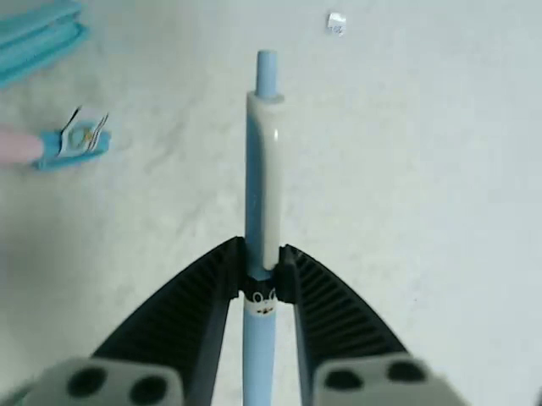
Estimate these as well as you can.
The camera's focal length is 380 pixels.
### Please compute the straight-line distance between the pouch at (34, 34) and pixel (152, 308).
roughly 0.22m

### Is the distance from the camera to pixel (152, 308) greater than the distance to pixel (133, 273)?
no

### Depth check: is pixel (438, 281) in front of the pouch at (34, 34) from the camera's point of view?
no

